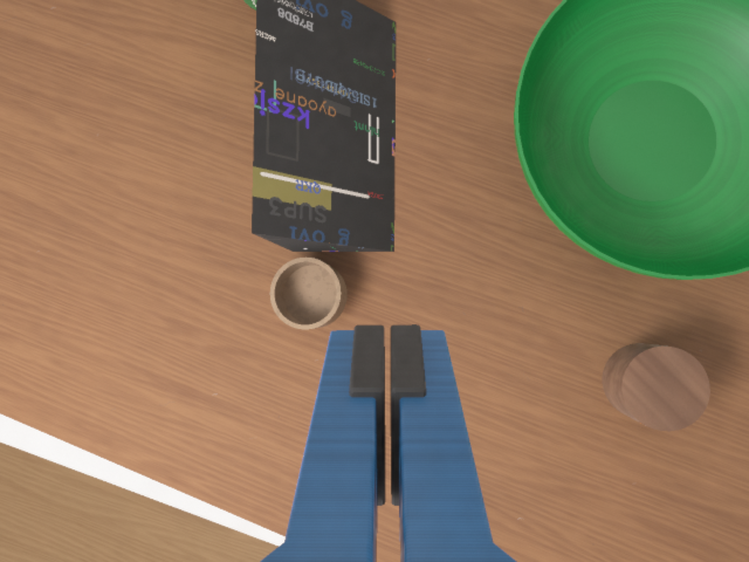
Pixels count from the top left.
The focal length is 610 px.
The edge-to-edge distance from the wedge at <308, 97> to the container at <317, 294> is 0.6cm.
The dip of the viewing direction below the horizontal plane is 83°.
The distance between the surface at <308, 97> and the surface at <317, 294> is 10.8cm.
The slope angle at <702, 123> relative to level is 0°.
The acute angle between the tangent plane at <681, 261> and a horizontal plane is 50°.
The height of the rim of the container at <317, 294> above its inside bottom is 1.9cm.
